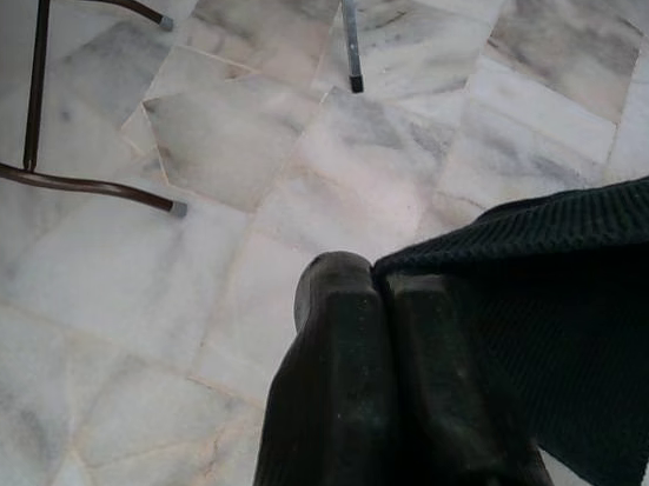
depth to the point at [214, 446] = 25.8 in
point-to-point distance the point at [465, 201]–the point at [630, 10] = 26.0 in
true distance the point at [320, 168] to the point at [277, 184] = 3.2 in
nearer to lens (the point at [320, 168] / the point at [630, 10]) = the point at [320, 168]
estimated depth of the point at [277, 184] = 32.5 in
